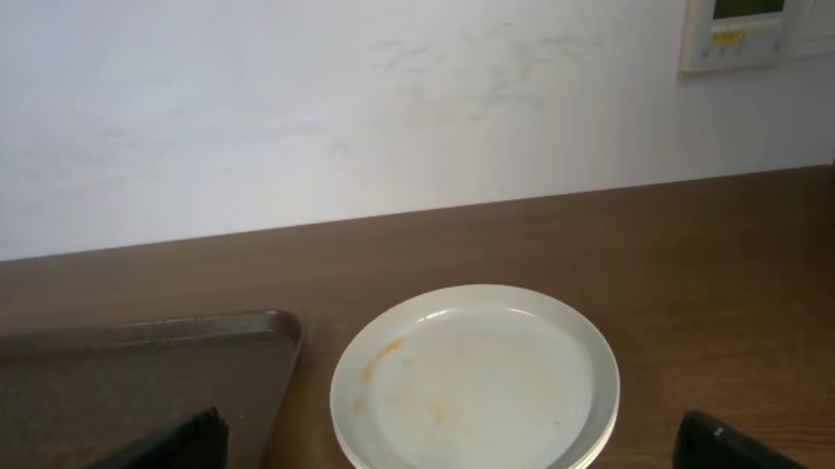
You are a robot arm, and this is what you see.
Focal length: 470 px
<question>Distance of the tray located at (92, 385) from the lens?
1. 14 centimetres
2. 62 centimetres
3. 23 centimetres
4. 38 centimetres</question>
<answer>4.</answer>
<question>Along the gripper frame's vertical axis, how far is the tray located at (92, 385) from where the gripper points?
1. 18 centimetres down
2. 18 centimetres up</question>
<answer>1.</answer>
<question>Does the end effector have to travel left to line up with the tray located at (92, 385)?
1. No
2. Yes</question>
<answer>2.</answer>
